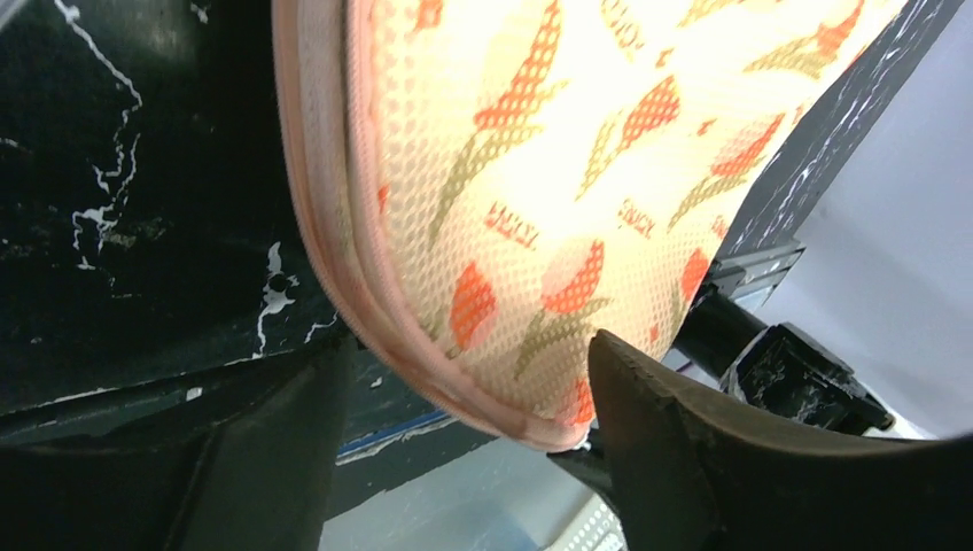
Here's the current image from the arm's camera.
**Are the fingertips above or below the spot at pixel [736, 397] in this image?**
above

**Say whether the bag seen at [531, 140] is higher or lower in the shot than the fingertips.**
higher

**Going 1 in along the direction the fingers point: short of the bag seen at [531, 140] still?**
nope

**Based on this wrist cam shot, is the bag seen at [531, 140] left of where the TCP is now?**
nope

